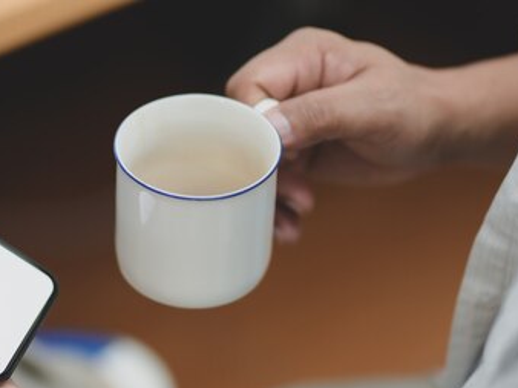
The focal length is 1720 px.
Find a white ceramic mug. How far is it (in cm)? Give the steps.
Pixel: (193, 200)
Edge pixels: (189, 307), (201, 94)
Span in pixels = √((201 - 189)² + (307 - 94)²) = 213 px
True span ≈ 9.7 cm
Depth = focal length · true span / span in pixels = 1720 · 9.7 / 213 = 78.3 cm
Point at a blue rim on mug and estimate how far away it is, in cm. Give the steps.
Pixel: (198, 197)
Edge pixels: (114, 146), (278, 164)
Span in pixels = √((278 - 114)² + (164 - 146)²) = 165 px
True span ≈ 7.2 cm
Depth = focal length · true span / span in pixels = 1720 · 7.2 / 165 = 75.1 cm
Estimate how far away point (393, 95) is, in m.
0.843
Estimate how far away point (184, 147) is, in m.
0.811
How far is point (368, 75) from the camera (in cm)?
84.3
